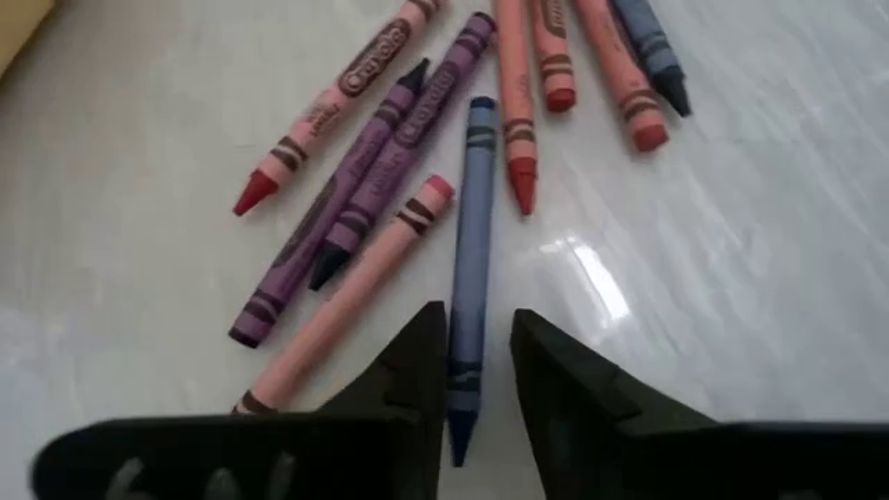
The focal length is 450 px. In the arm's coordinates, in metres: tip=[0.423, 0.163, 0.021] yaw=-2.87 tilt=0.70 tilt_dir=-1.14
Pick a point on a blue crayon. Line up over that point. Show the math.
Blue crayon: at (472, 264)
Spot straight below the gripper: (491, 328)
Offset right in the image ≈ -0.004 m
Offset up in the image ≈ 0.015 m
Image right, in the arm's axes = (cos(yaw), sin(yaw)) = (cos(-2.87), sin(-2.87)) = (-0.963, -0.268)
Image up, in the arm's axes = (-sin(yaw), cos(yaw)) = (0.268, -0.963)
Move = offset right · image right + offset up · image up = -0.004 · (-0.963, -0.268) + 0.015 · (0.268, -0.963) = (0.008, -0.013) m
Goal = tip + move = (0.423, 0.163) + (0.008, -0.013) = (0.431, 0.150) m
Distance to move = √(0.008² + (-0.013)²) = 0.015 m
Lined up before moving (within 0.02 m)? 0.015 < 0.02, so yes
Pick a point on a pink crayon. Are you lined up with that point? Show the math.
Pink crayon: at (347, 300)
Spot straight below the gripper: (491, 328)
Offset right in the image ≈ -0.035 m
Offset up in the image ≈ 0.006 m
Image right, in the arm's axes = (cos(yaw), sin(yaw)) = (cos(-2.87), sin(-2.87)) = (-0.963, -0.268)
Image up, in the arm's axes = (-sin(yaw), cos(yaw)) = (0.268, -0.963)
Move = offset right · image right + offset up · image up = -0.035 · (-0.963, -0.268) + 0.006 · (0.268, -0.963) = (0.035, 0.004) m
Goal = tip + move = (0.423, 0.163) + (0.035, 0.004) = (0.458, 0.167) m
Distance to move = √(0.035² + 0.004²) = 0.035 m
Lined up (within 0.02 m)? 0.035 ≥ 0.02, so no
